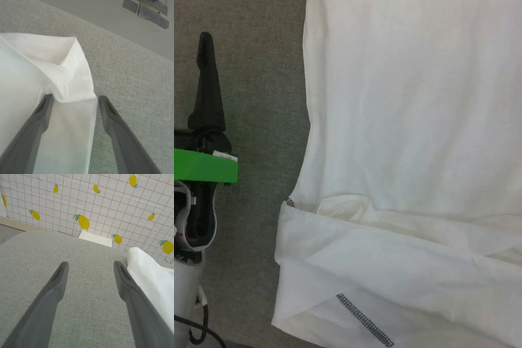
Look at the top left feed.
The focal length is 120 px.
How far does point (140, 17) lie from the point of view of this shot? 55.3 cm
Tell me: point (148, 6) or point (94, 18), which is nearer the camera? point (94, 18)
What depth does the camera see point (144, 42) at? 54.9 cm
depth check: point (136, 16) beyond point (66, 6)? yes
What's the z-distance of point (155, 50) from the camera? 56.3 cm
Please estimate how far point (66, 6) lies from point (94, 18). 12.2 cm
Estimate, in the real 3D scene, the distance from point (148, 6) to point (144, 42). 17.5 cm
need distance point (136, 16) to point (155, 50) 17.5 cm
